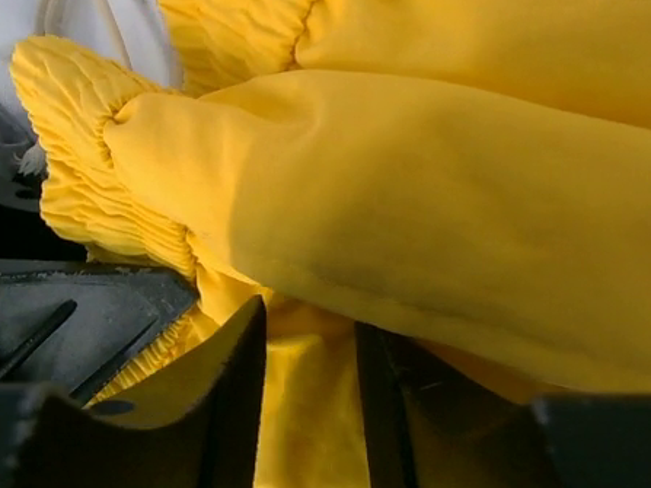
[INFO] the spot at (99,88) depth value (inches): 5.8
[INFO] nearer of the spot at (286,356) and the spot at (612,162): spot at (612,162)
[INFO] closer to viewer the spot at (134,114) vs the spot at (303,152): spot at (303,152)
[INFO] farther from camera (the spot at (584,86) vs the spot at (118,58)): spot at (118,58)
[INFO] distance the spot at (584,86) to the spot at (303,152) (inches): 2.2
[INFO] straight-line distance the spot at (134,114) to the spot at (612,162) (inches): 4.2
[INFO] point-to-point distance the spot at (99,88)–the spot at (286,356) (inches): 3.3
